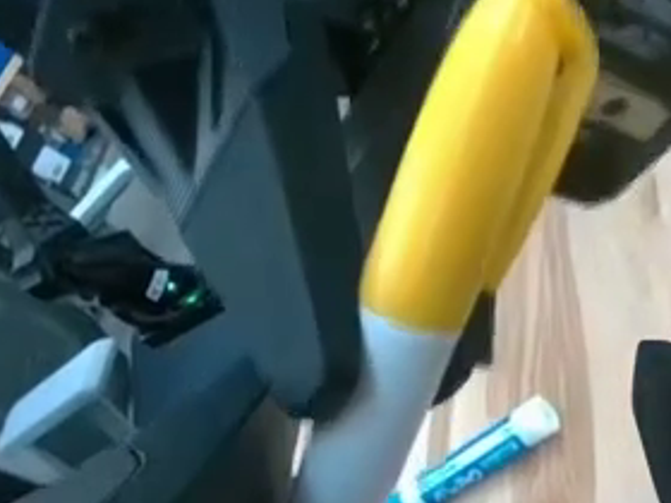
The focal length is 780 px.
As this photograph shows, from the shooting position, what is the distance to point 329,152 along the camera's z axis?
0.304ft

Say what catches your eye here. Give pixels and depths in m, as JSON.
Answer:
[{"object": "pale barrel", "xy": [360, 427], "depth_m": 0.086}]

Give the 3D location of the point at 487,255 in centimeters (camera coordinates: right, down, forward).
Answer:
(1.6, 0.0, 7.9)

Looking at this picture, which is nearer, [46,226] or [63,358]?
[46,226]

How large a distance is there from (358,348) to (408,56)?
60mm

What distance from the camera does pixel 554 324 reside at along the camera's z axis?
1.323ft

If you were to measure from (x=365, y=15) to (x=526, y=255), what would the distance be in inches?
13.12

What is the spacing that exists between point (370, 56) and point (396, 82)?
0.053 feet

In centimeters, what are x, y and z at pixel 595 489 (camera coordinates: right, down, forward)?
(11.4, 10.5, 33.4)

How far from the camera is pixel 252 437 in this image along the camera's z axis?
8.4 centimetres

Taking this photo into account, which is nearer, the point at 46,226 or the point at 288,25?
the point at 288,25

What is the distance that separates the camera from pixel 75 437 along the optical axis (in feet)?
4.15

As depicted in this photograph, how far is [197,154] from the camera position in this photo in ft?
0.36

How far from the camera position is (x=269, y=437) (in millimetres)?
90

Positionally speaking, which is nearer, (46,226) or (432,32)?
(432,32)

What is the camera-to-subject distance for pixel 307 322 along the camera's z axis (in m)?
0.08

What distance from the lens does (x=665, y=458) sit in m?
0.09

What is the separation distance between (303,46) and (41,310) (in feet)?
5.33
